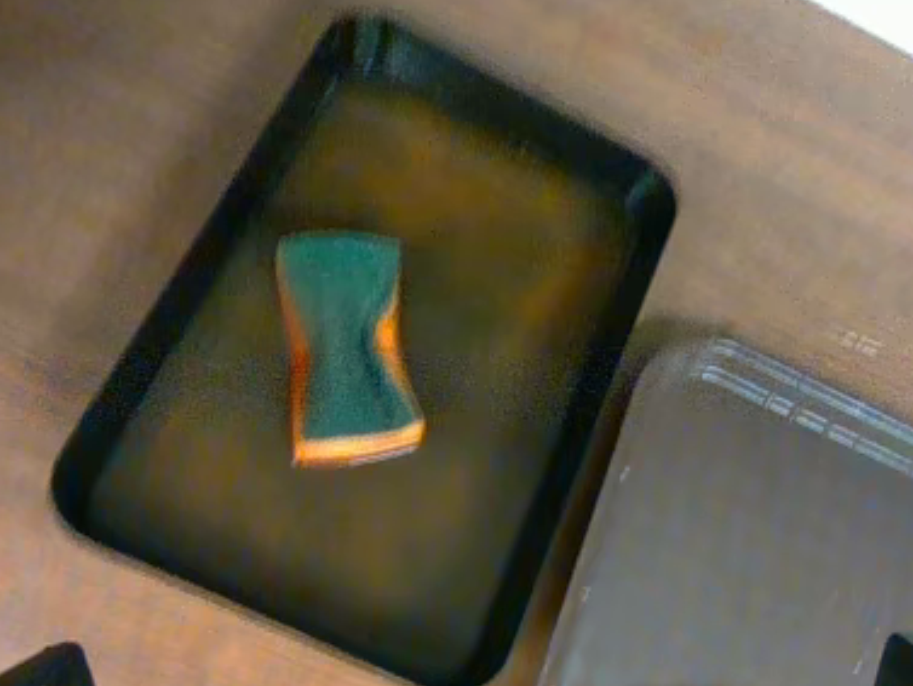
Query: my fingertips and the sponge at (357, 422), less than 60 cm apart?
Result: Yes
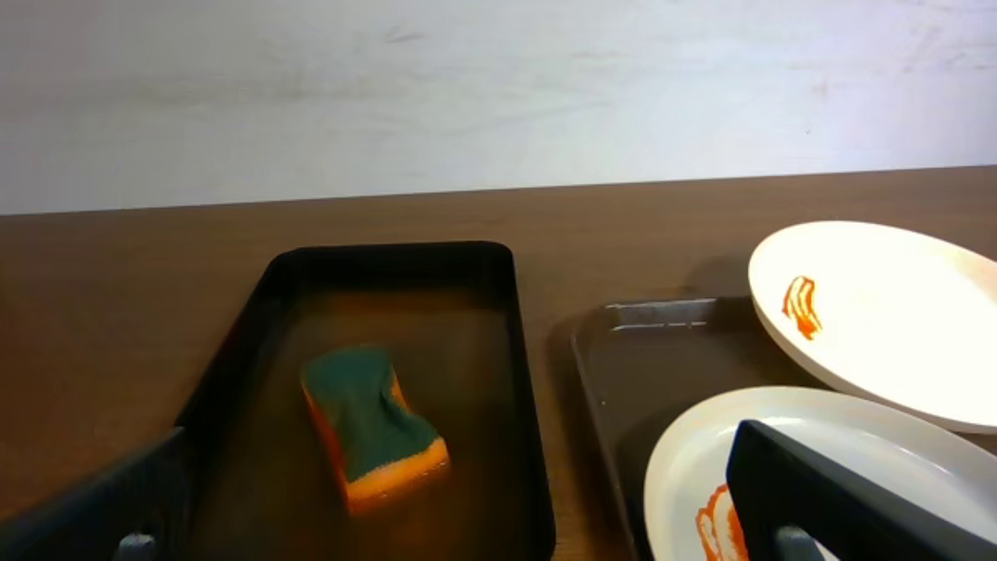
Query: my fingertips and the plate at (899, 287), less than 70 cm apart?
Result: Yes
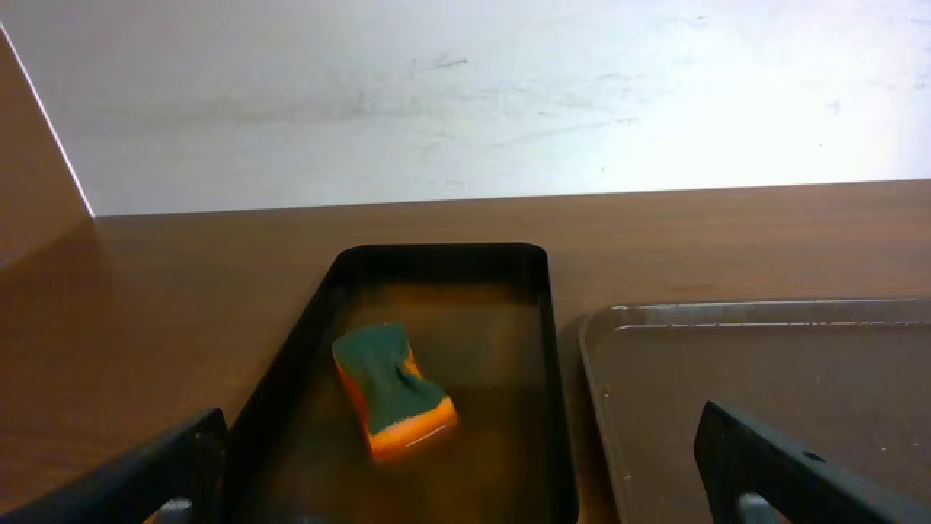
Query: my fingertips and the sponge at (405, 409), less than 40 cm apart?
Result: Yes
